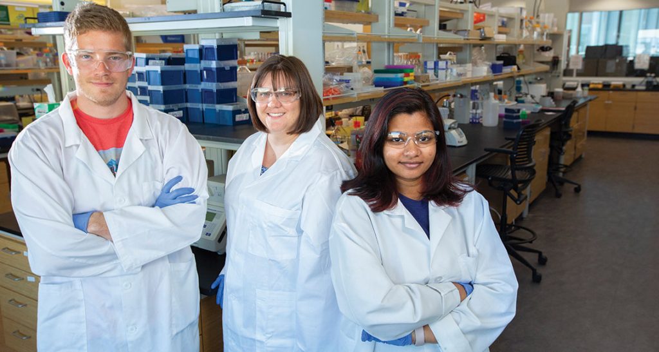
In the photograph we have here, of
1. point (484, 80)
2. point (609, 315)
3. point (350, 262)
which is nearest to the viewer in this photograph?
point (350, 262)

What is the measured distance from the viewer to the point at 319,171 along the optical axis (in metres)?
1.62

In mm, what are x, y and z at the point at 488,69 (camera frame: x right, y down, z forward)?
(1620, -1077, 5137)

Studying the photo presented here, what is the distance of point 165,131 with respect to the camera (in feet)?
5.48

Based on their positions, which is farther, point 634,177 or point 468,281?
point 634,177

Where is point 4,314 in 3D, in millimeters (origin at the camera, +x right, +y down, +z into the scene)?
(-1513, 643, 2354)

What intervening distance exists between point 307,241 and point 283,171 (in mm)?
253

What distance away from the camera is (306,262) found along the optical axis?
1.57 meters

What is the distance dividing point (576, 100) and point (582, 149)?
152cm

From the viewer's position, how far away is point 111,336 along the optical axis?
1571 millimetres

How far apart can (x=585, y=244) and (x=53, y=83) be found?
563cm

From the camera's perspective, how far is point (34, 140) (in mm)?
1427

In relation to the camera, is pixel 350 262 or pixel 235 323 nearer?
pixel 350 262

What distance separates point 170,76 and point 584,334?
106 inches

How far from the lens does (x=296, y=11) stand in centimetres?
208

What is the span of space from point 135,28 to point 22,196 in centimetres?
123

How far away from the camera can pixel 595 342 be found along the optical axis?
2.82m

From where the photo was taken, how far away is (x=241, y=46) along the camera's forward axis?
3.21m

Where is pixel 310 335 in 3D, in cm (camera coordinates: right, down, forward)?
(-6, 50, 159)

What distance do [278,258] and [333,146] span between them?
42 cm

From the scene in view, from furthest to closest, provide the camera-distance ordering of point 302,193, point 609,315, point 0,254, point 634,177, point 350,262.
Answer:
point 634,177
point 609,315
point 0,254
point 302,193
point 350,262

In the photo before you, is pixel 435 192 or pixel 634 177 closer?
pixel 435 192

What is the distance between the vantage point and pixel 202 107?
260cm
